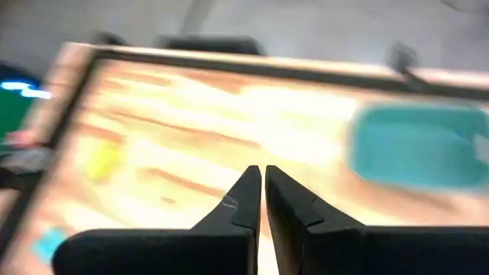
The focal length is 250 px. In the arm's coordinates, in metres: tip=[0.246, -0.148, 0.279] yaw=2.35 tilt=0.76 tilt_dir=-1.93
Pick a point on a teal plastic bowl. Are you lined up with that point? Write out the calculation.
Teal plastic bowl: at (415, 152)
Going straight down, the gripper lands at: (322, 205)
Gap right in the picture: about 0.132 m
Gap up in the picture: about 0.072 m
Picture right, in the arm's axes = (cos(yaw), sin(yaw)) = (cos(2.35), sin(2.35)) = (-0.703, 0.711)
Picture up, in the arm's axes = (-sin(yaw), cos(yaw)) = (-0.711, -0.703)
Move = gap right * picture right + gap up * picture up = 0.132 * (-0.703, 0.711) + 0.072 * (-0.711, -0.703) = (-0.144, 0.043) m
New position = tip + move = (0.246, -0.148) + (-0.144, 0.043) = (0.102, -0.105) m
Distance to move = sqrt((-0.144)^2 + 0.043^2) = 0.150 m
Lined up (within 0.02 m)? 0.150 >= 0.02, so no
